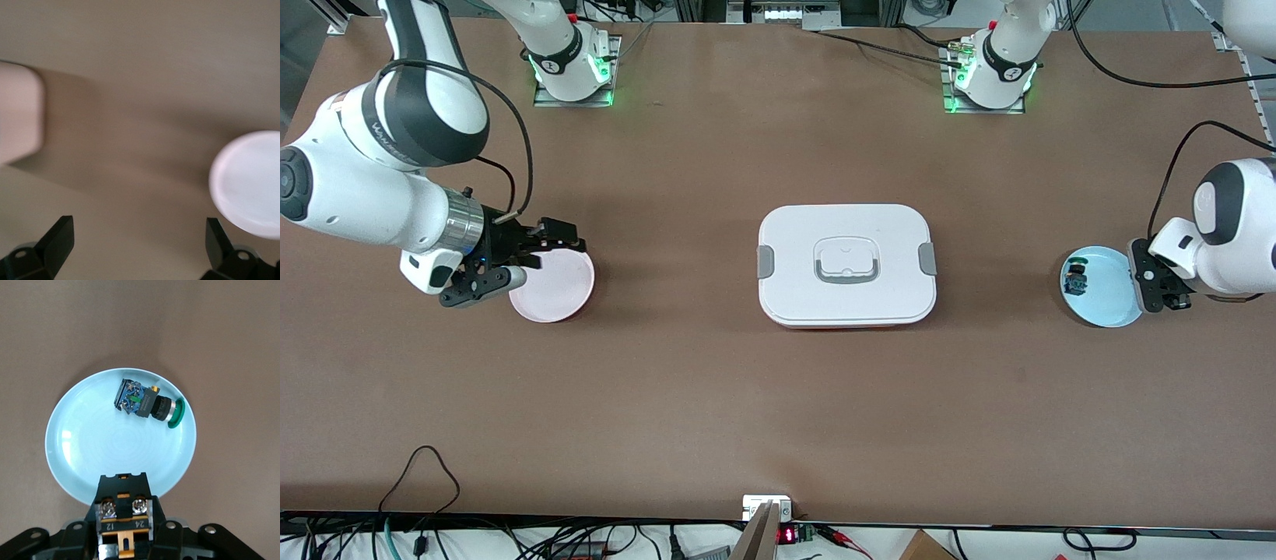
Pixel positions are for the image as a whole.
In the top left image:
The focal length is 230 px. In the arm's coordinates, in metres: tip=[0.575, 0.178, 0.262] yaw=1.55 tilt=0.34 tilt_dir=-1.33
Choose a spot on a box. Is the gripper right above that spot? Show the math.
Box: pixel (4, 122)
Spot straight below the gripper: (197, 145)
Gap right in the picture: about -0.323 m
Gap up in the picture: about 0.046 m
Picture right, in the arm's axes = (cos(yaw), sin(yaw)) = (cos(1.55), sin(1.55)) = (0.021, 1.000)
Picture up, in the arm's axes = (-sin(yaw), cos(yaw)) = (-1.000, 0.021)
Move = gap right * picture right + gap up * picture up = -0.323 * (0.021, 1.000) + 0.046 * (-1.000, 0.021) = (-0.053, -0.322) m
Goal = tip + move = (0.575, 0.178) + (-0.053, -0.322) = (0.522, -0.144) m
Length of the move = sqrt((-0.053)^2 + (-0.322)^2) = 0.326 m
Lined up (within 0.02 m)? 0.326 >= 0.02, so no
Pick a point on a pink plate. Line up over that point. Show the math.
Pink plate: pixel (274, 183)
Spot straight below the gripper: (197, 145)
Gap right in the picture: about 0.134 m
Gap up in the picture: about -0.059 m
Picture right, in the arm's axes = (cos(yaw), sin(yaw)) = (cos(1.55), sin(1.55)) = (0.021, 1.000)
Picture up, in the arm's axes = (-sin(yaw), cos(yaw)) = (-1.000, 0.021)
Move = gap right * picture right + gap up * picture up = 0.134 * (0.021, 1.000) + (-0.059) * (-1.000, 0.021) = (0.062, 0.133) m
Goal = tip + move = (0.575, 0.178) + (0.062, 0.133) = (0.637, 0.311) m
Length of the move = sqrt(0.062^2 + 0.133^2) = 0.147 m
Lined up to begin with (within 0.02 m)? 0.147 >= 0.02, so no
